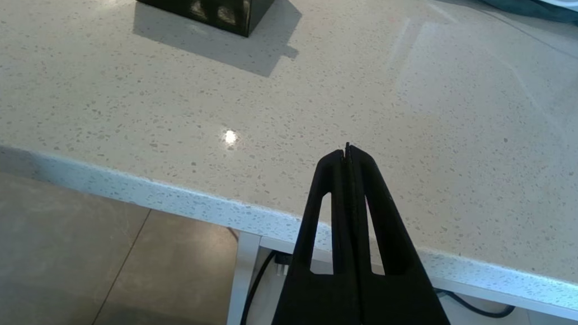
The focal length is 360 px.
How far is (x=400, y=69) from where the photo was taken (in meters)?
0.39

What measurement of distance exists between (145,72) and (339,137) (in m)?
0.17

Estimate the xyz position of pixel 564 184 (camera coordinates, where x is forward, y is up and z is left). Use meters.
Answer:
(0.329, -0.021, -0.271)

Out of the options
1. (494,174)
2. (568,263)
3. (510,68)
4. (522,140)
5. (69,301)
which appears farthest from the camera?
(69,301)

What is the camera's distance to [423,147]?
0.32m

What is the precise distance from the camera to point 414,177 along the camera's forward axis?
300 mm

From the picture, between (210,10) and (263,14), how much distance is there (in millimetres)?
67

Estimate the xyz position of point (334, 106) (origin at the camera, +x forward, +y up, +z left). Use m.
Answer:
(0.335, 0.052, -0.044)

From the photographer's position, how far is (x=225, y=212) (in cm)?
26.5

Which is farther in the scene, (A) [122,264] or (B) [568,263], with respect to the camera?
(A) [122,264]

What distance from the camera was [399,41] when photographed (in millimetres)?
430

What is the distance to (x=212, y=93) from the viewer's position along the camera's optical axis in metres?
0.32

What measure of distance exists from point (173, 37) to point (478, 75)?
1.128ft

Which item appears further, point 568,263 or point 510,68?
point 510,68

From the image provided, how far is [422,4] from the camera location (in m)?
0.51

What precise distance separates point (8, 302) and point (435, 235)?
112.9 cm

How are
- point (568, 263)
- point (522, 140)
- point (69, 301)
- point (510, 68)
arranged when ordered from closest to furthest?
point (568, 263) < point (522, 140) < point (510, 68) < point (69, 301)

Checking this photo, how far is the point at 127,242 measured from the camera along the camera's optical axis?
1088 mm

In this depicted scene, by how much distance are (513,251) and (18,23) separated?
1.499 ft

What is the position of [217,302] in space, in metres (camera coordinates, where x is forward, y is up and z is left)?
(1.026, -0.400, 0.200)

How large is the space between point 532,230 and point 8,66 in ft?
1.46

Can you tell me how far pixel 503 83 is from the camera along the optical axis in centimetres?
41.9

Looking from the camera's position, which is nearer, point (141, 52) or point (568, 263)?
point (568, 263)
